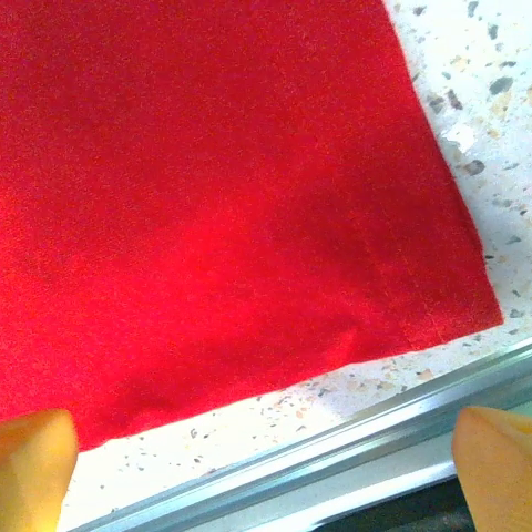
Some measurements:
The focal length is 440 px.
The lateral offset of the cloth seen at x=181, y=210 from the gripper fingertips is 18 mm to the left.
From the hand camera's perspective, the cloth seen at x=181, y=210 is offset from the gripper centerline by 42 mm up.
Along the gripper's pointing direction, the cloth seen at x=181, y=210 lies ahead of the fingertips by 23 mm.
